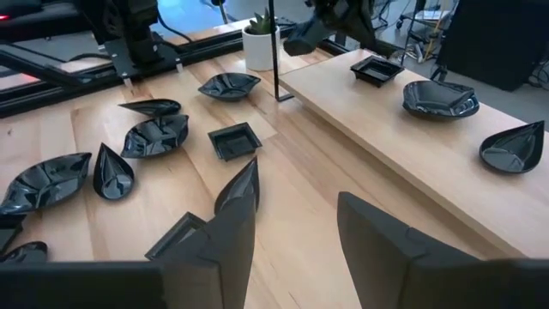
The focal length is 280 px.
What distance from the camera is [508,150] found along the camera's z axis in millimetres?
304

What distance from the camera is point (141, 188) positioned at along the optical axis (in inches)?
14.09

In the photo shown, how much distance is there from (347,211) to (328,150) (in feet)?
1.016

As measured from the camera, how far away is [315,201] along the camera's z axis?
33.7cm

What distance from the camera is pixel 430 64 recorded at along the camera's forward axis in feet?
7.631

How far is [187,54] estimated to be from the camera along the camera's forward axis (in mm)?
605

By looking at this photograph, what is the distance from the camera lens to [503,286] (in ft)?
0.132

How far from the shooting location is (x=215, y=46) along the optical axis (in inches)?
25.08

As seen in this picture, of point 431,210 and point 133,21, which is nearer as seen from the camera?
point 431,210

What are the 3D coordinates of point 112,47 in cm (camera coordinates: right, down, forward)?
(-36.5, -24.9, 63.4)

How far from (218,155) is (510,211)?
32.7 centimetres

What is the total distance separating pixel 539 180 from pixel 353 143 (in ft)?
0.672

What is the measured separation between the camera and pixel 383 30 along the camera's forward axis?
2.817m

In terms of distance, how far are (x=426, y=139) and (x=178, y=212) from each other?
0.314 m

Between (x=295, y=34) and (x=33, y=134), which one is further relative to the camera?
(x=33, y=134)

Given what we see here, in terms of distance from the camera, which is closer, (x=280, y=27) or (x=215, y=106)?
(x=215, y=106)

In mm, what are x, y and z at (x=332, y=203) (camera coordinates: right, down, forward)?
(71, 56, 333)

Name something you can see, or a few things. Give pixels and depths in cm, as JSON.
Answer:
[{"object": "teardrop plate", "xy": [244, 184], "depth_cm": 32.8}]
